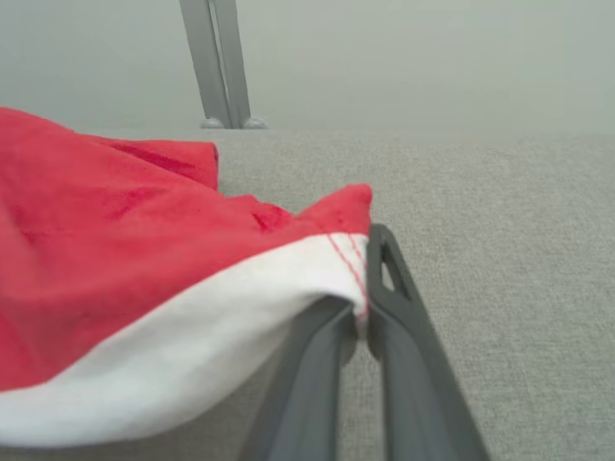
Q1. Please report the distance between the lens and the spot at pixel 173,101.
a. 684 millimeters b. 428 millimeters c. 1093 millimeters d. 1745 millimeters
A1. a

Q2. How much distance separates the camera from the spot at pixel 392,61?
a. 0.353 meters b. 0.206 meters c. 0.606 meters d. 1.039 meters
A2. c

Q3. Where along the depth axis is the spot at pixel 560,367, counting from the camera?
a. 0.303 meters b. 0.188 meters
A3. b

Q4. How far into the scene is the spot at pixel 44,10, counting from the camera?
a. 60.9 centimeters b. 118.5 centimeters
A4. a

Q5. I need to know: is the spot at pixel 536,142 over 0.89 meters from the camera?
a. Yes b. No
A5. b

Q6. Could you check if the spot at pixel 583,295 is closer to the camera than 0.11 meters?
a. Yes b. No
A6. b

